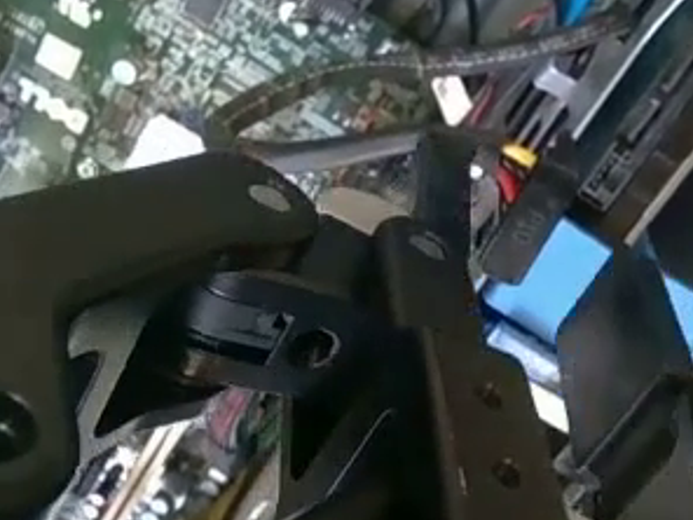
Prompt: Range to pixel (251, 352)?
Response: approximately 11.0cm

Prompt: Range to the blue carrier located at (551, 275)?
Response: approximately 20.3cm

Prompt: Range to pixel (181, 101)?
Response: approximately 35.0cm

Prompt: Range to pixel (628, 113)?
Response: approximately 19.6cm

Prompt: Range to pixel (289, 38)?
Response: approximately 33.5cm

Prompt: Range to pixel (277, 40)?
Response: approximately 33.5cm

